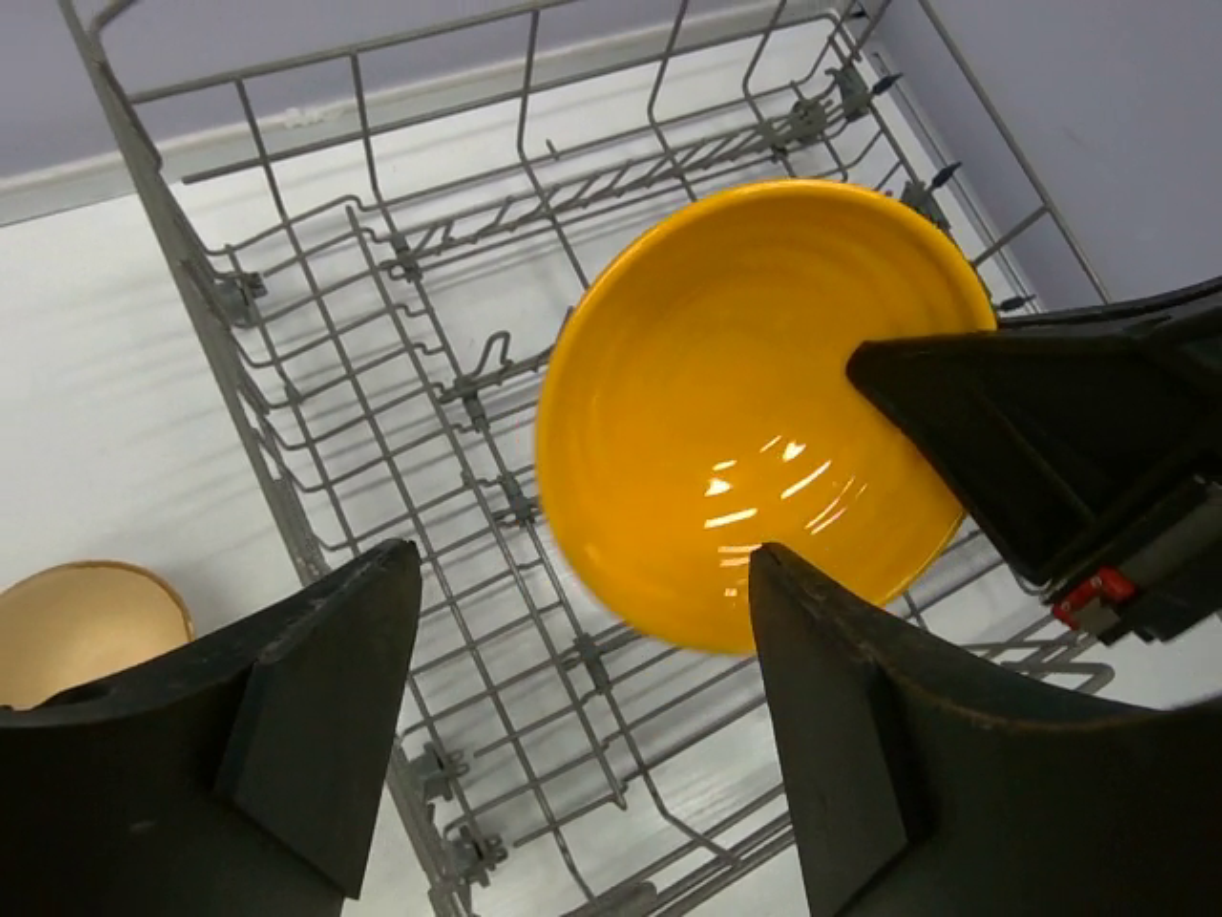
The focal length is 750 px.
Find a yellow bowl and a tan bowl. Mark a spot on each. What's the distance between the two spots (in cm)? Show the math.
Yellow bowl: pixel (707, 430), depth ≈ 22.0 cm
Tan bowl: pixel (83, 621), depth ≈ 42.1 cm
Difference in the image plane ≈ 34.5 cm
Depth difference = 42.1 - 22.0 = 20.1 cm
Total distance = √(difference in the image plane² + depth difference²) = √(34.5² + 20.1²) = 39.9 cm
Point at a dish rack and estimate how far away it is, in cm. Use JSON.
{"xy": [384, 253], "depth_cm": 52.2}
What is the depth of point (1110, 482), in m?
0.176
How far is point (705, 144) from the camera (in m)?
0.578
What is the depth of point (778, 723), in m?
0.127
